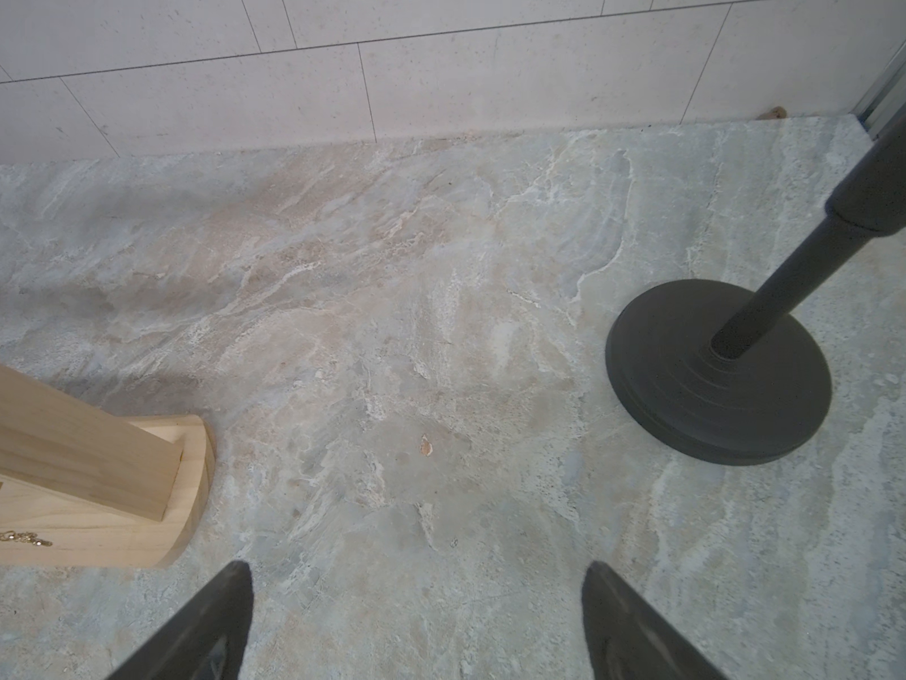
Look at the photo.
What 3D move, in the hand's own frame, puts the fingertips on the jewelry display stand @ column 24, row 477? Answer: left 0.162 m, down 0.023 m and forward 0.057 m
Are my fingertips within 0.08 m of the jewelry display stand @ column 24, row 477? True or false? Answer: false
